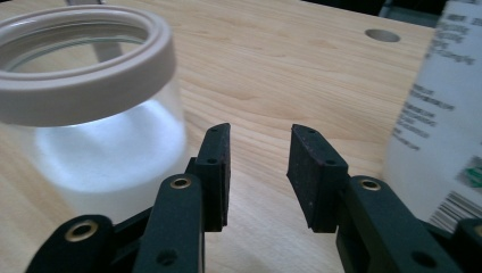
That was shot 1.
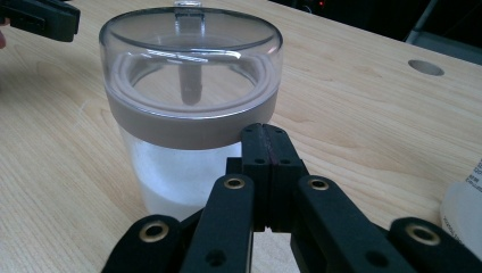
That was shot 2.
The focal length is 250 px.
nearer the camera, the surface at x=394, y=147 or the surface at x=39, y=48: The surface at x=394, y=147
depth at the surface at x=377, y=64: 14.0 inches
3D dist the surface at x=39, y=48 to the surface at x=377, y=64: 17.6 inches
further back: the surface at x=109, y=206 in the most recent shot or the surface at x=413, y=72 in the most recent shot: The surface at x=413, y=72 in the most recent shot
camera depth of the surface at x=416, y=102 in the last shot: 11.3 inches
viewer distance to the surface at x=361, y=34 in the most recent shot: 17.5 inches
